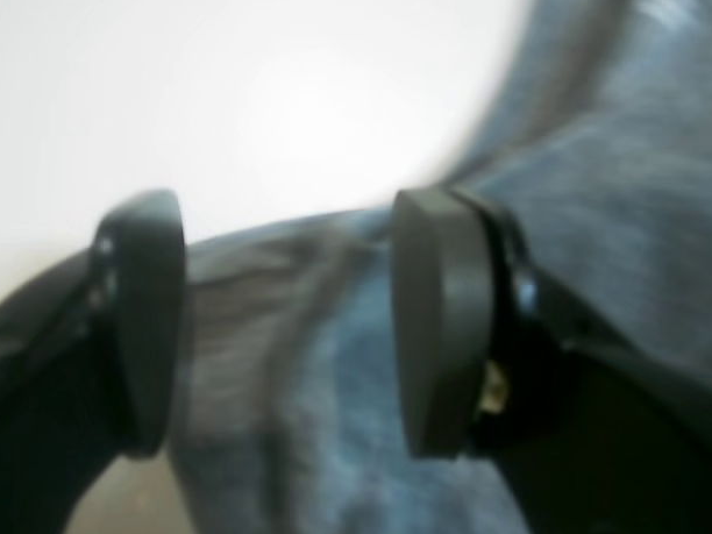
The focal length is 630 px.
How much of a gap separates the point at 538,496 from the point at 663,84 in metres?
0.15

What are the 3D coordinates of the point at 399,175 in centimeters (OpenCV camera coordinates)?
(1.2, -2.7, 18.6)

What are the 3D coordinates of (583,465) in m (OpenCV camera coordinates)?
(0.027, 0.024, 0.078)

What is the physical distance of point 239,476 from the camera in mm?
170

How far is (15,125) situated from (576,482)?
6.65 inches

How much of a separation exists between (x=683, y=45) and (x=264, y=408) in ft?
0.54

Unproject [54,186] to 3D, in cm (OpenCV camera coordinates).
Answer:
(-8.6, -2.3, 17.4)

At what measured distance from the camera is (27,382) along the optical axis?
0.07m

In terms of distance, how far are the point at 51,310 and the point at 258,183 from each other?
107mm

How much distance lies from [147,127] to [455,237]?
122 millimetres

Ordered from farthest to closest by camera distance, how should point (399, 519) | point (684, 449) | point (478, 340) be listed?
point (399, 519) > point (478, 340) > point (684, 449)

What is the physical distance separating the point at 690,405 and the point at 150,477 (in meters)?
0.15

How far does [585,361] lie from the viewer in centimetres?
7.6

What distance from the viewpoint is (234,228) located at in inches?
7.09

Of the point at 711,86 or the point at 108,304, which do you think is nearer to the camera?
the point at 108,304

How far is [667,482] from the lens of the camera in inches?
2.54

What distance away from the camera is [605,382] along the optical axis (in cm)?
7.3

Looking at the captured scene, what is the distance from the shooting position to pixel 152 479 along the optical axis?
0.563ft

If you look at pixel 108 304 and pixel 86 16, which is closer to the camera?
pixel 108 304

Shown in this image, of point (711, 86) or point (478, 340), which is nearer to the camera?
point (478, 340)

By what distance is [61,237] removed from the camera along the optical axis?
17.4 centimetres

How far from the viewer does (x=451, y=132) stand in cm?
19.0

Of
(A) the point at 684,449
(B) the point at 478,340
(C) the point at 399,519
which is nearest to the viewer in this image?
(A) the point at 684,449
